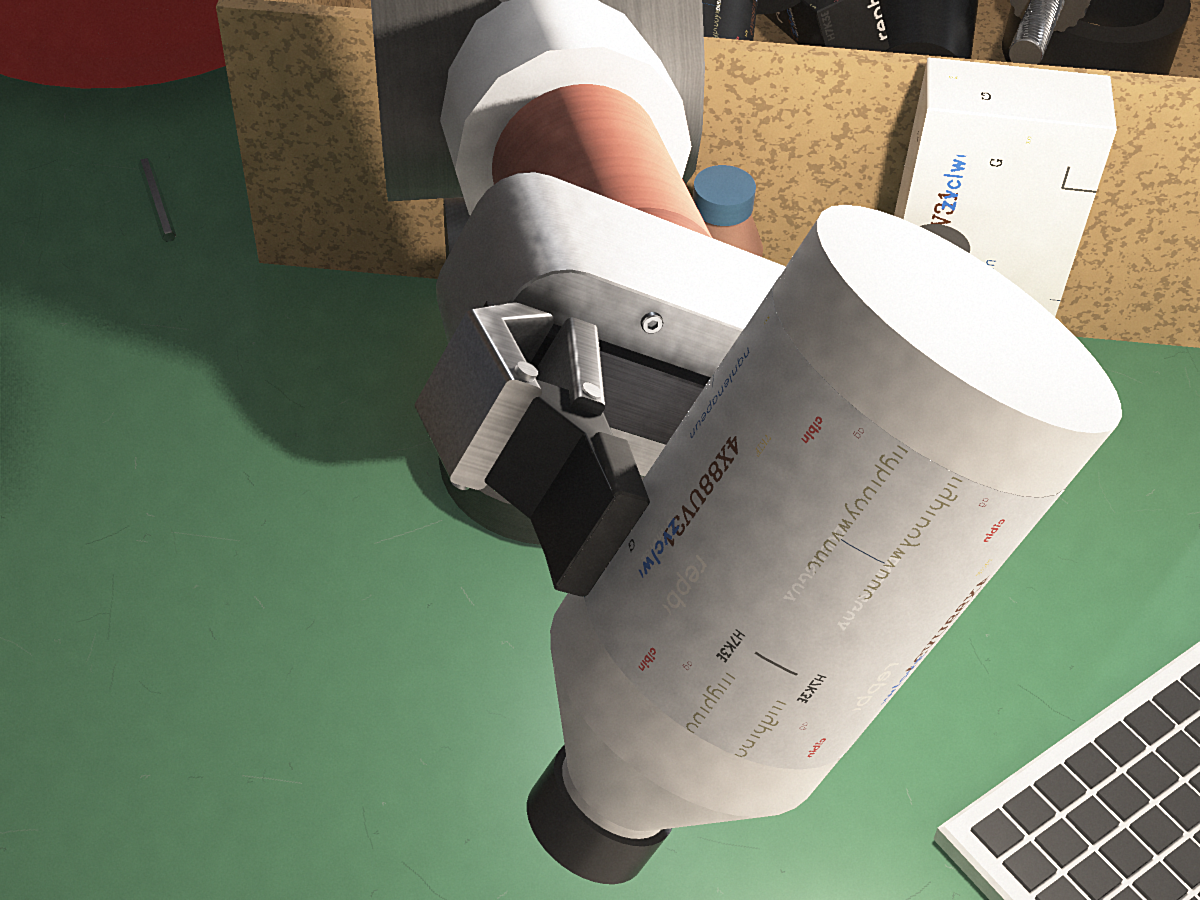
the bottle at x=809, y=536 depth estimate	291 millimeters
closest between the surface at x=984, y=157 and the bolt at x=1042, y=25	the surface at x=984, y=157
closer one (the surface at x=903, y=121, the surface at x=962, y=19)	the surface at x=903, y=121
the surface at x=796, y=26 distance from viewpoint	1003 millimeters
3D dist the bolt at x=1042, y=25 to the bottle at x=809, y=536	762 millimeters
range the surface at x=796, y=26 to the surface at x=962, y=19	99 millimeters
